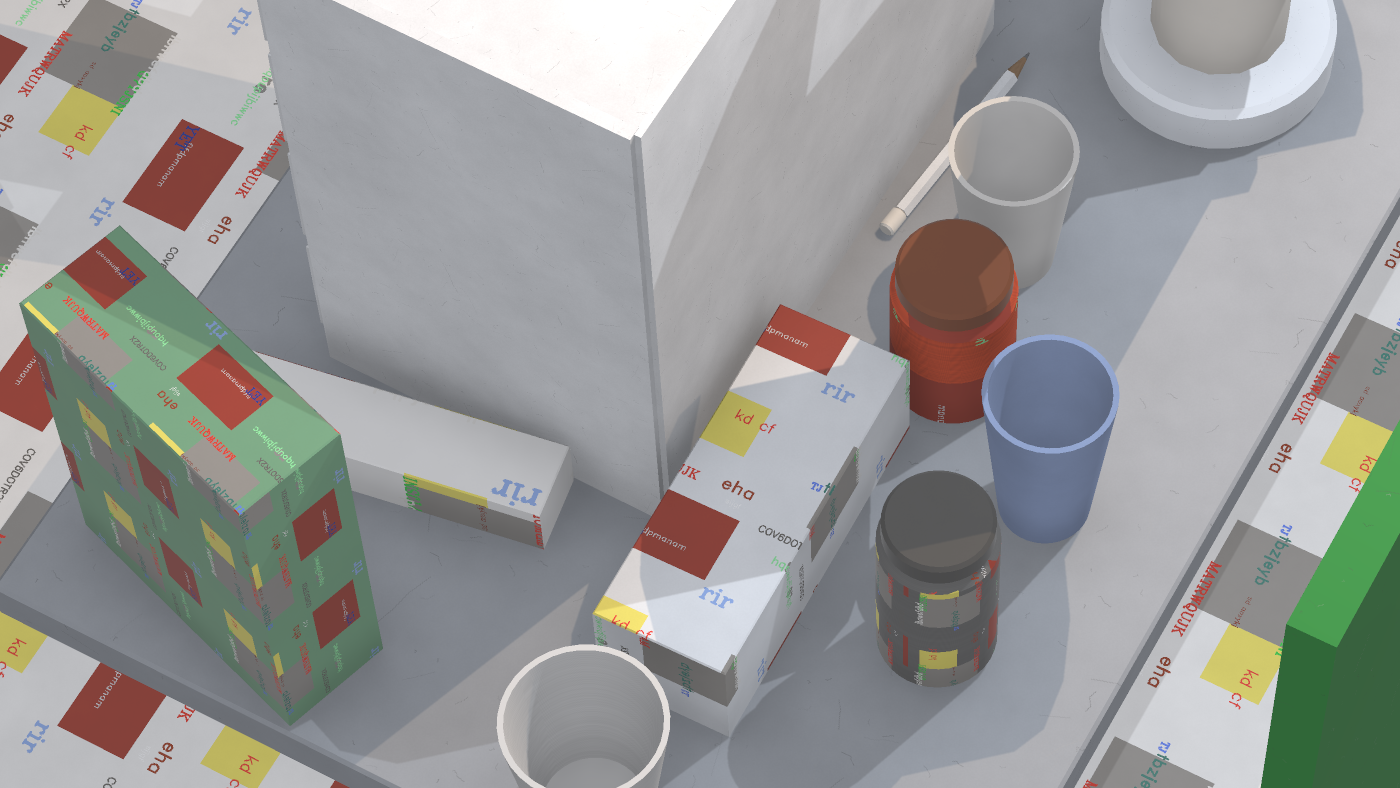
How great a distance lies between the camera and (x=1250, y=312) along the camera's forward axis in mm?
2480

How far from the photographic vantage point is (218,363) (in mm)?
2231

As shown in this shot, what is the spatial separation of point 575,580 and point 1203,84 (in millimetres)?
424

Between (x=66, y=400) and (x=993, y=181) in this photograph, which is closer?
(x=66, y=400)

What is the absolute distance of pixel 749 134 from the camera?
2267 millimetres

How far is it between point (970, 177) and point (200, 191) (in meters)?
1.063

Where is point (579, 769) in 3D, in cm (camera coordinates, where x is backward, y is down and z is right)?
(-235.8, 18.4, -5.9)

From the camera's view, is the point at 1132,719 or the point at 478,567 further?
the point at 1132,719

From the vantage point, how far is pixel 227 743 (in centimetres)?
318.9

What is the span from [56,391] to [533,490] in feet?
0.817

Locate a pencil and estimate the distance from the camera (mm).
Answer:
(943, 158), 2523 mm

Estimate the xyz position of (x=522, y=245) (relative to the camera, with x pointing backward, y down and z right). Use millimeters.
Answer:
(-2265, -70, -83)

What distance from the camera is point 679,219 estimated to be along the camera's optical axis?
2.227m

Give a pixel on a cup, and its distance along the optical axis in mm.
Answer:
(1016, 176), 2483 mm

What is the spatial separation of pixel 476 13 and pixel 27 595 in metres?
0.444

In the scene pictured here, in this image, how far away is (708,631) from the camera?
232.0 cm

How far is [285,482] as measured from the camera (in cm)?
220.2

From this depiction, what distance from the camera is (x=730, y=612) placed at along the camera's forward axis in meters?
2.325
